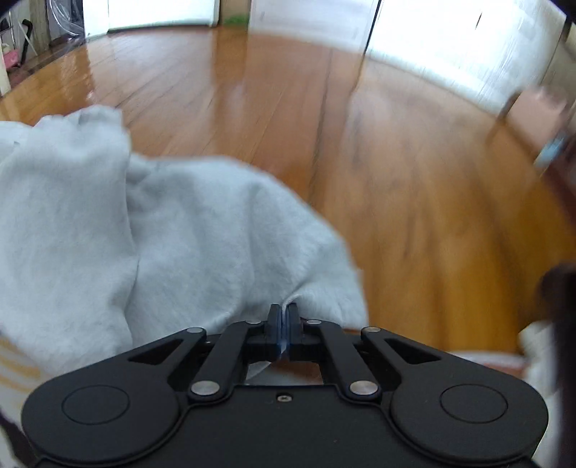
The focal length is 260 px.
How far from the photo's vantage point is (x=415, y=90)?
0.502 meters

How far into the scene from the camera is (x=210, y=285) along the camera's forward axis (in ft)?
0.496

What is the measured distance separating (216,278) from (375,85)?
511 millimetres

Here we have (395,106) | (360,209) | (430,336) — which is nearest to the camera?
(430,336)

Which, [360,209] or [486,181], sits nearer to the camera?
[360,209]

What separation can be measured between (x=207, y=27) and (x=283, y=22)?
0.915ft

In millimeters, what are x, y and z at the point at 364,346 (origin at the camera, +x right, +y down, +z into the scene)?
(27, 31, 83)

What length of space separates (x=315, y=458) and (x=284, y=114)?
345mm

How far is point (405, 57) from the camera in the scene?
76.2 cm

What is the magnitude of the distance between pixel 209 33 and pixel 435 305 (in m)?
0.911

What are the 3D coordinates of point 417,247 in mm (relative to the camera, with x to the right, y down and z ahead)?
(115, -4, 215)

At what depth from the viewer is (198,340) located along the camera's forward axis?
0.080 metres

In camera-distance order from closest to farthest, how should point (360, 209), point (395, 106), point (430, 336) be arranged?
1. point (430, 336)
2. point (360, 209)
3. point (395, 106)

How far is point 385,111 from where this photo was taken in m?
0.373

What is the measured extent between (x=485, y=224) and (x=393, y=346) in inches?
10.76

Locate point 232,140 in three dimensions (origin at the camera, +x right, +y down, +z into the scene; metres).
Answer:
(-0.054, -0.117, 0.263)

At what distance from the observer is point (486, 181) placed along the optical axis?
1.030ft

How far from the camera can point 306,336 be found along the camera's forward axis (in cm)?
9.7

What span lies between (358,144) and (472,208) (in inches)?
6.26

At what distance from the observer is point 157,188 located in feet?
0.576

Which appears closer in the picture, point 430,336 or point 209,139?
point 430,336

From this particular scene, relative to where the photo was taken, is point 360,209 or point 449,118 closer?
point 360,209

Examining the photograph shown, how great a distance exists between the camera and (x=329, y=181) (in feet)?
0.803
